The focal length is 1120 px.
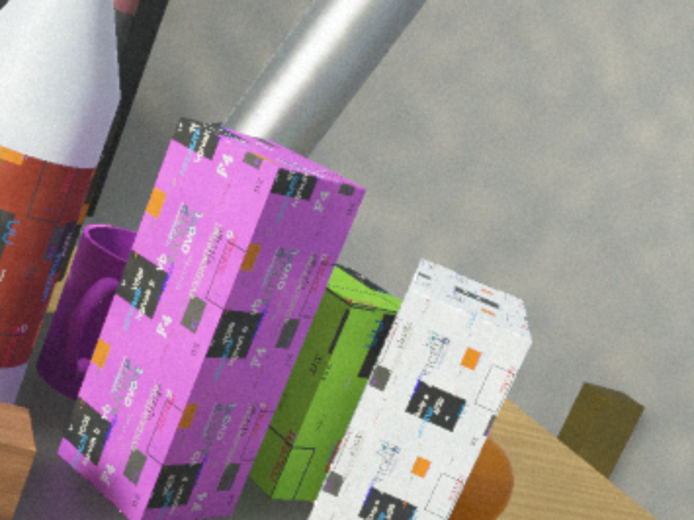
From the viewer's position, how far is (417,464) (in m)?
0.525

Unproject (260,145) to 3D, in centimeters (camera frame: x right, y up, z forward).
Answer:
(-4.3, 5.7, 55.9)

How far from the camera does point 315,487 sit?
0.653m

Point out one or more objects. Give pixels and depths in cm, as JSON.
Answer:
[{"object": "bottle", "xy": [14, 163], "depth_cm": 51.9}, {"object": "box", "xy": [206, 323], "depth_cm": 52.2}]

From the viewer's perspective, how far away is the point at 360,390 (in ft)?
2.111

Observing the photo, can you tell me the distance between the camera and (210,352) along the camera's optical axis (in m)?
0.522

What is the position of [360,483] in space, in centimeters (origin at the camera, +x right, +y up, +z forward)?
(0.6, -10.7, 52.9)

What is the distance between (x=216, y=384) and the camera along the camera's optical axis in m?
0.535

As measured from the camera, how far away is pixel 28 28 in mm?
516

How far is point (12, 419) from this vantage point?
0.490m

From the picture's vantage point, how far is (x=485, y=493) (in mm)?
677
